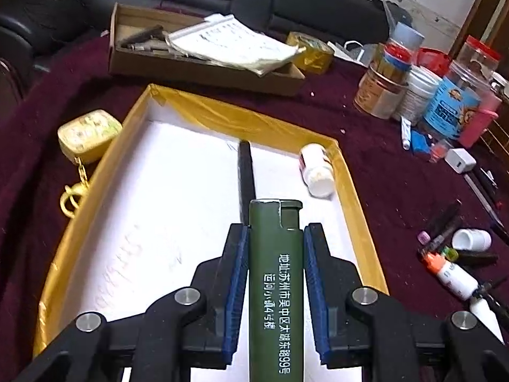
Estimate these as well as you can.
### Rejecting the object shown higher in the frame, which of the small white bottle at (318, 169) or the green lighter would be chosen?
the green lighter

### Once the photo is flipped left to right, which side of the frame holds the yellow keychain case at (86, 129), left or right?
right

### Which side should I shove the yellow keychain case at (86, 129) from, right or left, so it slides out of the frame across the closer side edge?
right

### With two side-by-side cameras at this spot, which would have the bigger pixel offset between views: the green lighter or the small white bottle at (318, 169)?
the green lighter

